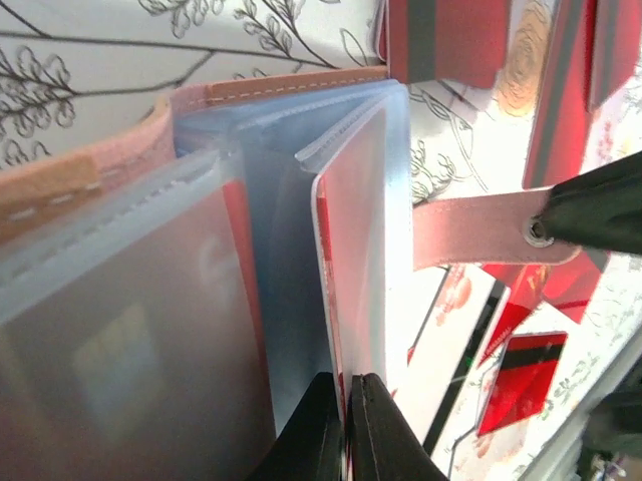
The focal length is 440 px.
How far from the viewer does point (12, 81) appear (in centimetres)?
6.5

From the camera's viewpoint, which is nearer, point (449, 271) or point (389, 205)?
point (389, 205)

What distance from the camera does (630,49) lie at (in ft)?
0.643

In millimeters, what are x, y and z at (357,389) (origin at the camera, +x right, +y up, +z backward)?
(7, -28, -81)

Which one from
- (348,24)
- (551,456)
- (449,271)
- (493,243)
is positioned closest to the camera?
(348,24)

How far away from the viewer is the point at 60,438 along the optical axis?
7.0cm

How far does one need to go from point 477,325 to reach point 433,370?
29 mm

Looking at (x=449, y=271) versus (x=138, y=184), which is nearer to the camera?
(x=138, y=184)

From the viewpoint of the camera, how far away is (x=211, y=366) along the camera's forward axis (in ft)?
0.277

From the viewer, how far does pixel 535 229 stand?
4.40 inches

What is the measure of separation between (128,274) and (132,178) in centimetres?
1.6

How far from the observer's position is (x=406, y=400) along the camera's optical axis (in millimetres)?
161

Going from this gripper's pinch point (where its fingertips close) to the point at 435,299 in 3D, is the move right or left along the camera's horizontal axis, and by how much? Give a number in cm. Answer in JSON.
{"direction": "right", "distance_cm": 3.5}

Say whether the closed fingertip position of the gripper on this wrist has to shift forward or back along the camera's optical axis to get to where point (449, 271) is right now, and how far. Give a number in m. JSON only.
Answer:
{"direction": "forward", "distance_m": 0.058}

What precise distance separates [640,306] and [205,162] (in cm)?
43.8

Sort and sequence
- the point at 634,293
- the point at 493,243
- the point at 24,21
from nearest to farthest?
the point at 24,21, the point at 493,243, the point at 634,293

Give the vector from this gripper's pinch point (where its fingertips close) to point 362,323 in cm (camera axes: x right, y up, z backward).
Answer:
(0.4, 1.5, -0.5)

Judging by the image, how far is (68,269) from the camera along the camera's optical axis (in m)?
0.066

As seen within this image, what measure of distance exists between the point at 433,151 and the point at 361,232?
0.053m

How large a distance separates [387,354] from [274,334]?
2.34 inches

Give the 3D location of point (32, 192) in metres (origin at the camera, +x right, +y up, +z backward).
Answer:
(-0.042, 0.007, -0.065)

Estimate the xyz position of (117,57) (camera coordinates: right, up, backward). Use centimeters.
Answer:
(-3.3, 3.0, -7.2)

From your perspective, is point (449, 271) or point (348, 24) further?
point (449, 271)

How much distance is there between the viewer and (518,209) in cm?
11.4

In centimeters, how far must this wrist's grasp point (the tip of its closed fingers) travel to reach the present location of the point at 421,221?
5.6

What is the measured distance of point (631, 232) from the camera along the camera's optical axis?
0.099 metres
